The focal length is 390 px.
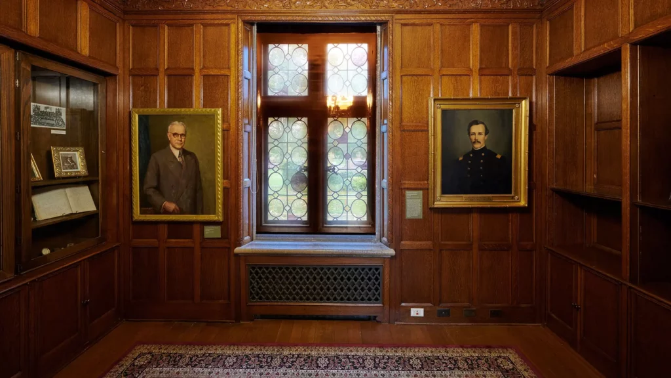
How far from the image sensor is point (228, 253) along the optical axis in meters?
3.68

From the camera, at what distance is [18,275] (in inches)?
99.9

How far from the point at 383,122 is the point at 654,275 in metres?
2.35

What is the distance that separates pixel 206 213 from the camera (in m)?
3.63

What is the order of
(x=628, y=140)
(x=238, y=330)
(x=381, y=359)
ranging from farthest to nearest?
1. (x=238, y=330)
2. (x=381, y=359)
3. (x=628, y=140)

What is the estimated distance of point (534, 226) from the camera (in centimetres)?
363

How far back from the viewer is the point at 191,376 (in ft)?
9.03

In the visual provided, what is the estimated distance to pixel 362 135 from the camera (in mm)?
4086

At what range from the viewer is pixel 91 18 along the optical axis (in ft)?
10.4

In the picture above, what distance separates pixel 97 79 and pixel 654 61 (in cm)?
419

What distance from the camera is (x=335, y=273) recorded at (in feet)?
12.1

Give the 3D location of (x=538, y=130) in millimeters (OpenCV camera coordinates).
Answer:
(1870, -539, 3564)

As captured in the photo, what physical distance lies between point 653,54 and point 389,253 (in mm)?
2381

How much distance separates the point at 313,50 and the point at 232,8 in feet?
2.90

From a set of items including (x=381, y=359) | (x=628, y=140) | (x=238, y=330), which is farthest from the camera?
(x=238, y=330)

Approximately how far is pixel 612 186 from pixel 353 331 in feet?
8.26

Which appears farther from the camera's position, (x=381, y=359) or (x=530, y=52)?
(x=530, y=52)

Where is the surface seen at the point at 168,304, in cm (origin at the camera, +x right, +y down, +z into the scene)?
(-158, 109, 366)

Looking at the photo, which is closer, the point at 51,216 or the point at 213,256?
the point at 51,216

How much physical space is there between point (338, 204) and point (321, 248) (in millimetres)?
640

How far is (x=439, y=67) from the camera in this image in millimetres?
3555

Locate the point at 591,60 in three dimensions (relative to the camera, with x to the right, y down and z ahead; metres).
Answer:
(1.93, -0.97, 2.92)
